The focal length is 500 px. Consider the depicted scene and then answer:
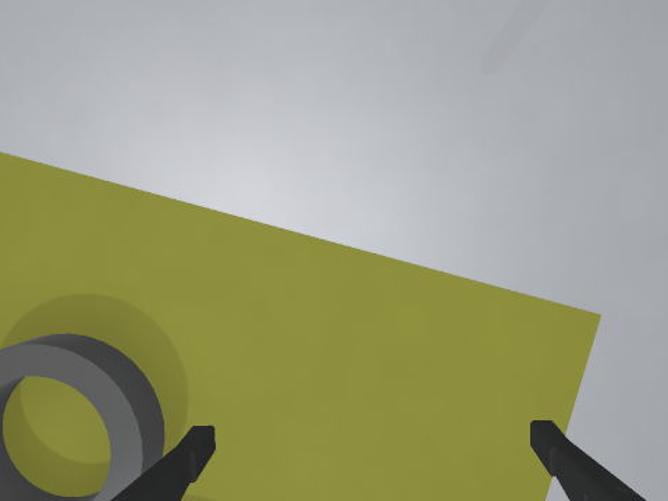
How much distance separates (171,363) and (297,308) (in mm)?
76

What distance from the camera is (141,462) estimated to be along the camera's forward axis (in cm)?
26.1

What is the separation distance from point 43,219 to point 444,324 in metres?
0.223

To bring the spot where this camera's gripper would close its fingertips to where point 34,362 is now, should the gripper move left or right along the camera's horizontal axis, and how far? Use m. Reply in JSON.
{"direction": "left", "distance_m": 0.160}

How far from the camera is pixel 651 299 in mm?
247

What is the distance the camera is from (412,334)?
0.864ft

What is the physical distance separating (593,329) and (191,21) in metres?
0.264

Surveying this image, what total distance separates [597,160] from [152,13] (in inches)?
9.60

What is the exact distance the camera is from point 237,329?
0.276 meters

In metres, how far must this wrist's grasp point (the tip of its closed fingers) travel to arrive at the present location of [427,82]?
0.185

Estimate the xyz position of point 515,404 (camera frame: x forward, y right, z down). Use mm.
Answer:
(258, 96, 81)

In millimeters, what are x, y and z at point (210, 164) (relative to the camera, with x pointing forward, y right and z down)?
(273, -65, -45)

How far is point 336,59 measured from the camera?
26.1 cm

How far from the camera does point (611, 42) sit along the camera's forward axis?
24.3cm

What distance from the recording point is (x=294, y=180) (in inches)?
10.53

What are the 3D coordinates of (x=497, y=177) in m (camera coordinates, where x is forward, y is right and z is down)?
(0.254, 0.085, -0.038)

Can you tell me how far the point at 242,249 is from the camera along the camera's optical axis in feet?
0.895

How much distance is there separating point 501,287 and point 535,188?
0.177ft

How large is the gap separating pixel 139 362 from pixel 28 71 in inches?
6.57

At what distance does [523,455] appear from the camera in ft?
0.851
